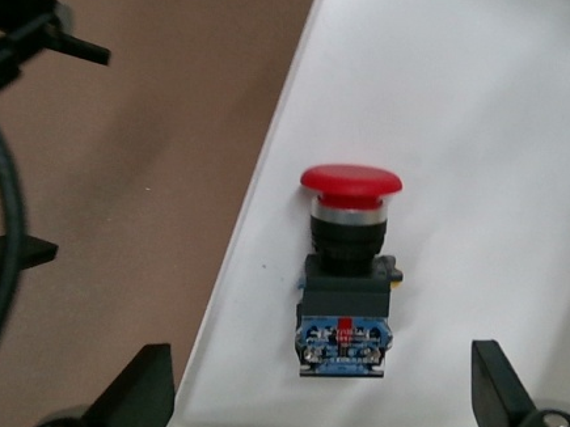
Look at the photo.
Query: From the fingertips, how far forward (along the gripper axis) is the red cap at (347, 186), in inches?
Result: 1.0 in
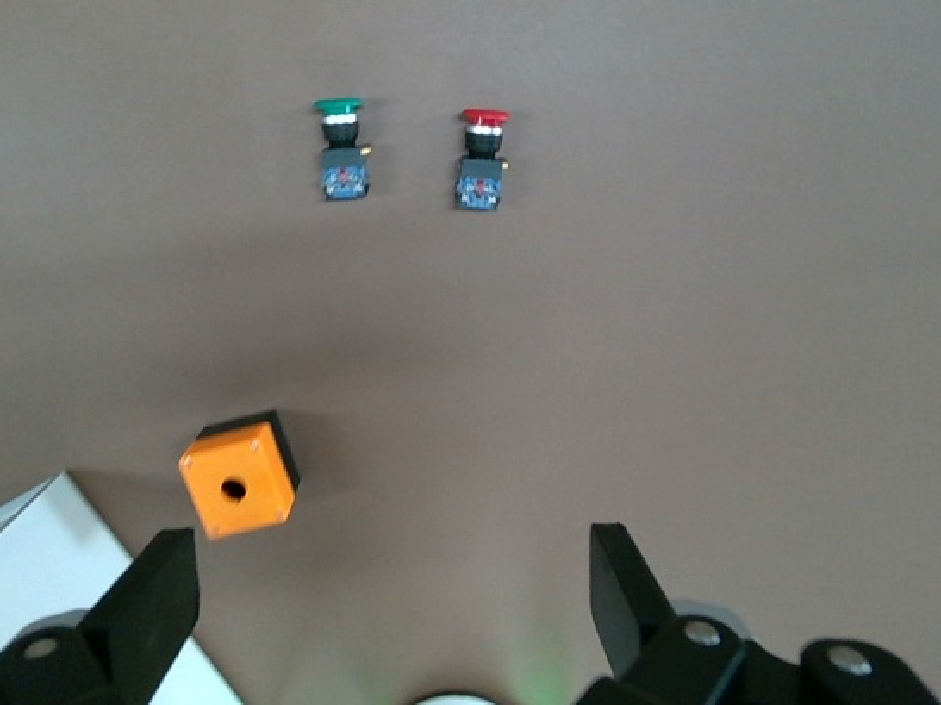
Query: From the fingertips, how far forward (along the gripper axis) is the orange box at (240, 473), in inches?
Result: 14.9 in
